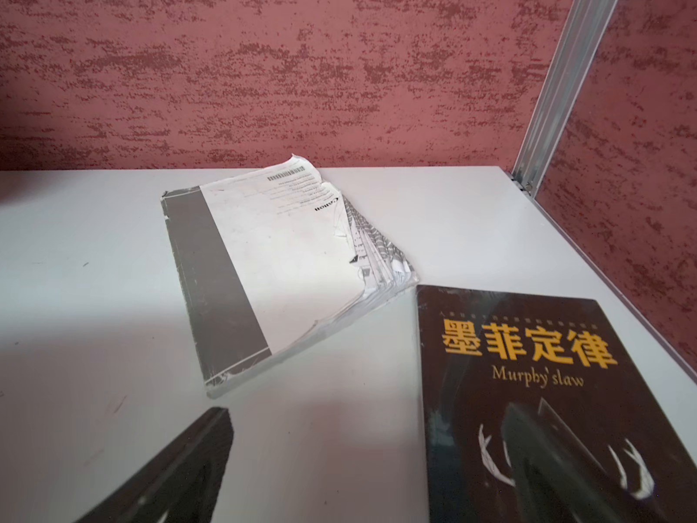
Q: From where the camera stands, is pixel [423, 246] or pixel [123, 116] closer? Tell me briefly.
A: Out of pixel [423, 246] and pixel [123, 116], closest to the camera is pixel [423, 246].
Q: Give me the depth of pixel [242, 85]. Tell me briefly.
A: Looking through the camera, pixel [242, 85] is about 15.1 inches away.
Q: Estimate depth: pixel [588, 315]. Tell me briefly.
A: From the viewpoint of this photo, pixel [588, 315] is 8.8 inches away.
